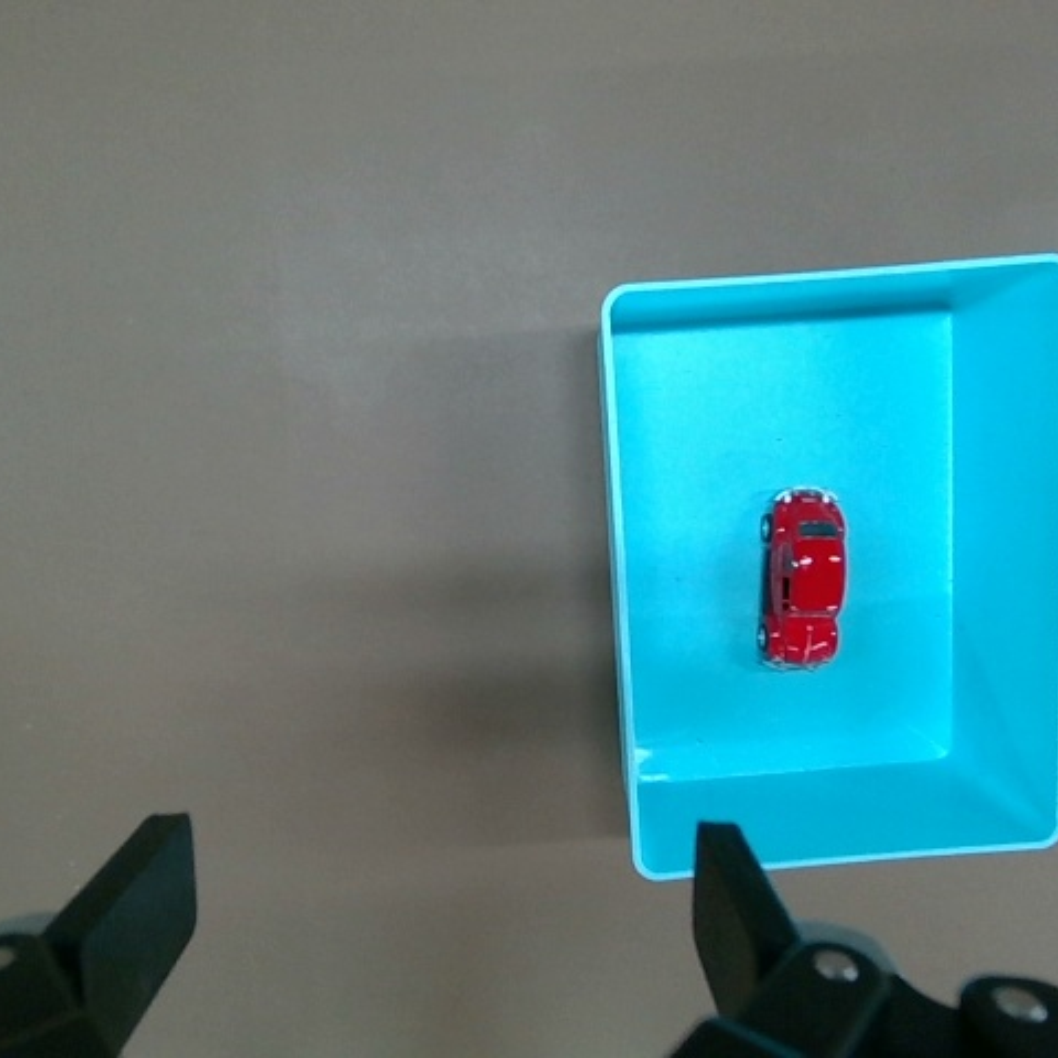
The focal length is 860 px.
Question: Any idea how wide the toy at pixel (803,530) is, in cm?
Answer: 4.6 centimeters

